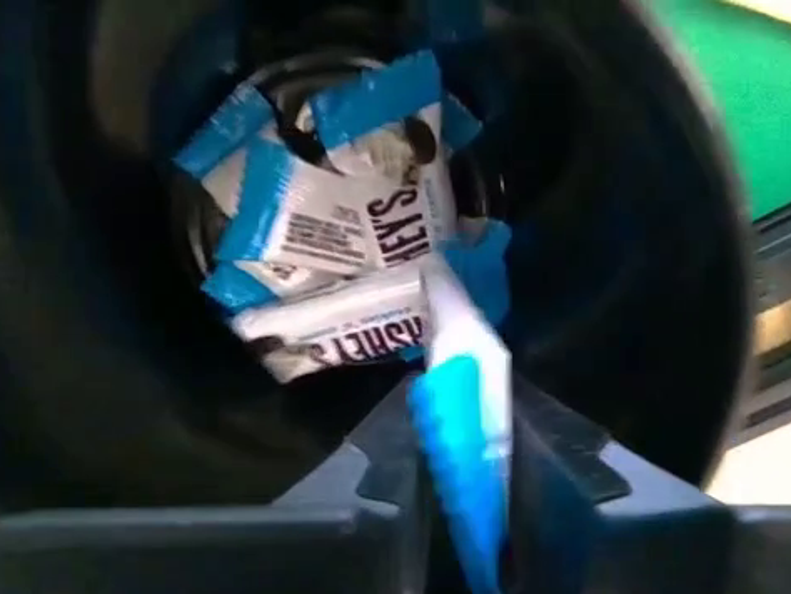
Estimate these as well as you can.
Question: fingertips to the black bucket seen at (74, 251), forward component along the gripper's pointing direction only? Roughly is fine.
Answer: 3 centimeters

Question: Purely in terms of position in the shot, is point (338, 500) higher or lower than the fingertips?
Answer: Lower

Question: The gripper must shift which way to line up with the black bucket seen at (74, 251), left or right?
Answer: Left

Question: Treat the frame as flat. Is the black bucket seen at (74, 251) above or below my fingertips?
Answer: Above

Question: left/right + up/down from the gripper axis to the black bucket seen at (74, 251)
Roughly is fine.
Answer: Left 9 centimeters; up 2 centimeters

